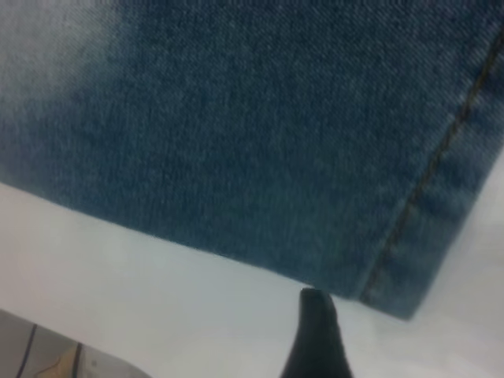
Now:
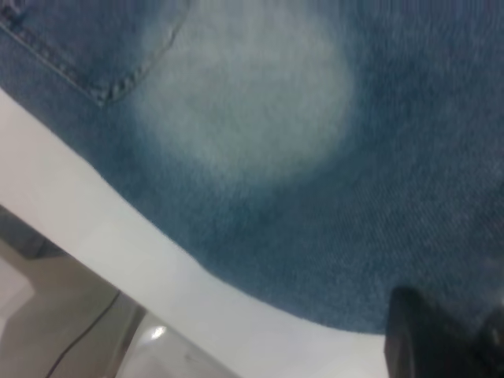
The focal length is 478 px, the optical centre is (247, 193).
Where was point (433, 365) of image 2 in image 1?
on the gripper
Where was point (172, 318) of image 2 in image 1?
out of view
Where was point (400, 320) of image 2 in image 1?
on the gripper
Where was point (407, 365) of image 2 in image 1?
on the gripper
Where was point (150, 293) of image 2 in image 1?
out of view
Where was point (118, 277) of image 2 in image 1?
out of view
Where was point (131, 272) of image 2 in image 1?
out of view
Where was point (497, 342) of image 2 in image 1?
on the gripper
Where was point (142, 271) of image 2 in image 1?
out of view
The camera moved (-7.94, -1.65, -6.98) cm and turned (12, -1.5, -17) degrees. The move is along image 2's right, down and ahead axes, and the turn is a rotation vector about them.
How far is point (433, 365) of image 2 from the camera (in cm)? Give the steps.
In image 1: it moves with the camera, so can't triangulate
Estimated depth ≈ 8.8 cm
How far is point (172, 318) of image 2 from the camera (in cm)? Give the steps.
In image 1: out of view, so can't triangulate
Estimated depth ≈ 27.5 cm
